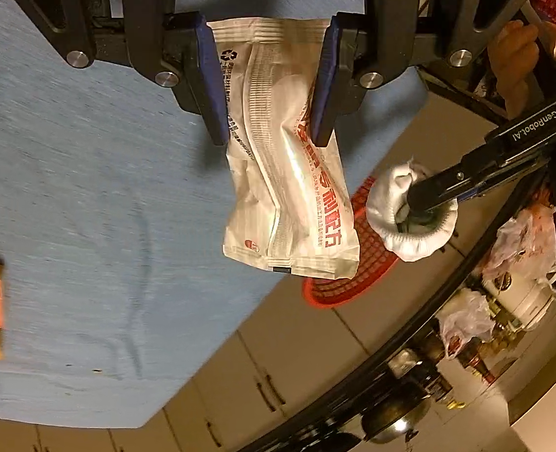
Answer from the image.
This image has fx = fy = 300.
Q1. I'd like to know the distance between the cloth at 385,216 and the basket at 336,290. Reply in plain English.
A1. From the cloth at 385,216 to the basket at 336,290 it is 29.8 cm.

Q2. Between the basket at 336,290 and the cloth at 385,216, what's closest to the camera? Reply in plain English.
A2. Depth-wise, of the basket at 336,290 and the cloth at 385,216, the nearer is the cloth.

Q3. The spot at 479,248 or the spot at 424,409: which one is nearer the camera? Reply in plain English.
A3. Of the spot at 479,248 and the spot at 424,409, the one in front from the camera's view is the spot at 479,248.

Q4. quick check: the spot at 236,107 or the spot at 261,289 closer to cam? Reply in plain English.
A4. Between the spot at 236,107 and the spot at 261,289, the lens is nearest to the spot at 236,107.

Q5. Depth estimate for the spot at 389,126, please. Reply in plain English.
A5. From where the picture was taken, the spot at 389,126 is about 27.1 cm away.

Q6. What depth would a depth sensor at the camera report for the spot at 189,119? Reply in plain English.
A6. From where the picture was taken, the spot at 189,119 is about 18.1 cm away.

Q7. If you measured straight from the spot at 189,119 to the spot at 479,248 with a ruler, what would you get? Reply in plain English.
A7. The distance from the spot at 189,119 to the spot at 479,248 is 79.5 cm.

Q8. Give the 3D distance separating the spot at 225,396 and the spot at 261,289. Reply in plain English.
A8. The spot at 225,396 and the spot at 261,289 are 103.4 cm apart.

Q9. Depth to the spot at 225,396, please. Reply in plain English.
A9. The distance from the camera to the spot at 225,396 is 111.7 cm.

